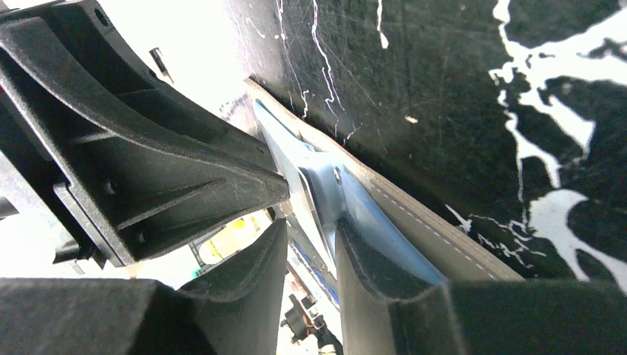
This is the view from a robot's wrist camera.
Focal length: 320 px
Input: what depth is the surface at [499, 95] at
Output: 4.9 cm
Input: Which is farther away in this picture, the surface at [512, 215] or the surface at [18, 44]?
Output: the surface at [18, 44]
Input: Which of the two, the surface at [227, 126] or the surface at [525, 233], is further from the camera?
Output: the surface at [227, 126]
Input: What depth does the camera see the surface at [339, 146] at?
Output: 10.7 cm
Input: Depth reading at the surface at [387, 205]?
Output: 9.7 cm
